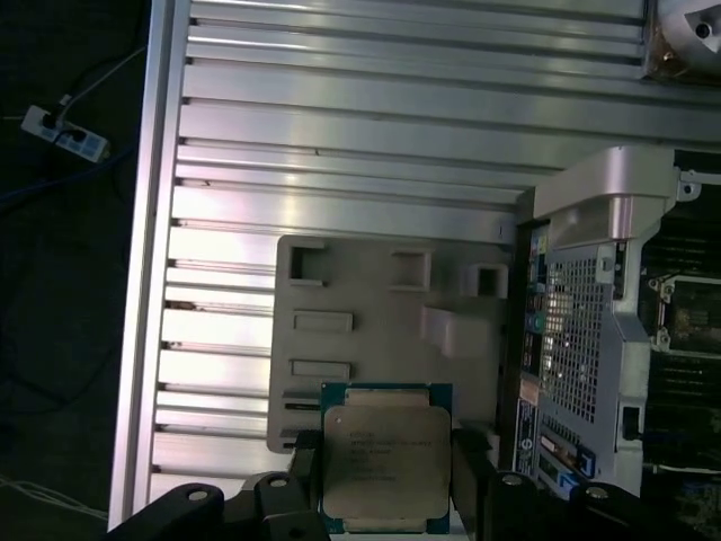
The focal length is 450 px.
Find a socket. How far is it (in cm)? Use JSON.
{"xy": [94, 147], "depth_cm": 120.0}
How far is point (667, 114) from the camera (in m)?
0.44
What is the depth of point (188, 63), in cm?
43.3
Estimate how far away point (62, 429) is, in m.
1.21
